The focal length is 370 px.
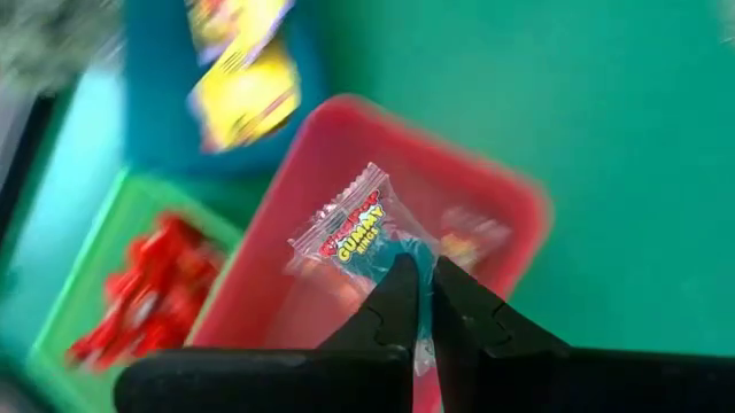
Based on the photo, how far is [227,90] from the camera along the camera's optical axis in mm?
262

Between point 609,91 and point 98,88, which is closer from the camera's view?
point 609,91

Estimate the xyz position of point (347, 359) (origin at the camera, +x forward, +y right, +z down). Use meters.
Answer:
(0.035, -0.002, 0.014)

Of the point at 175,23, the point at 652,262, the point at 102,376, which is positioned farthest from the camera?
the point at 175,23

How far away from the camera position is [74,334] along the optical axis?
26.2 cm

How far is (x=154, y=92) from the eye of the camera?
262mm

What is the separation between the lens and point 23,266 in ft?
1.16

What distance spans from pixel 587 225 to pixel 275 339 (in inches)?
8.34

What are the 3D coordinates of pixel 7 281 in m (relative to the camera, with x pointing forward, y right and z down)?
(0.357, -0.352, 0.069)

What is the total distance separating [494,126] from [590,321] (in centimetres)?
12.5

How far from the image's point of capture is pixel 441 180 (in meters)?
0.23

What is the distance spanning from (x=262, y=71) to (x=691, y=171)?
0.861 feet

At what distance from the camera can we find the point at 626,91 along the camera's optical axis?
21.0 cm

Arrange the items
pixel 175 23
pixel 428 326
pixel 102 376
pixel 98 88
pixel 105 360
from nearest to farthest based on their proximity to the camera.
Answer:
1. pixel 428 326
2. pixel 105 360
3. pixel 102 376
4. pixel 175 23
5. pixel 98 88

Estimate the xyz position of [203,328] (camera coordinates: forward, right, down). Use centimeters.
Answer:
(21.1, -9.5, 6.8)

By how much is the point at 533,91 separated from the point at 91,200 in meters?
0.38

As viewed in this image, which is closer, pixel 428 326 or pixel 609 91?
pixel 428 326

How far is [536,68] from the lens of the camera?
228 millimetres

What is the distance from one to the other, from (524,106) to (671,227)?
0.340ft

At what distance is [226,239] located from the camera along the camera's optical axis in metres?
0.22

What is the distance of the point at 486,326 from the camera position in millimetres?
64

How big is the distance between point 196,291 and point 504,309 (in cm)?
22.7

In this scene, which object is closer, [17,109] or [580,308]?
[580,308]
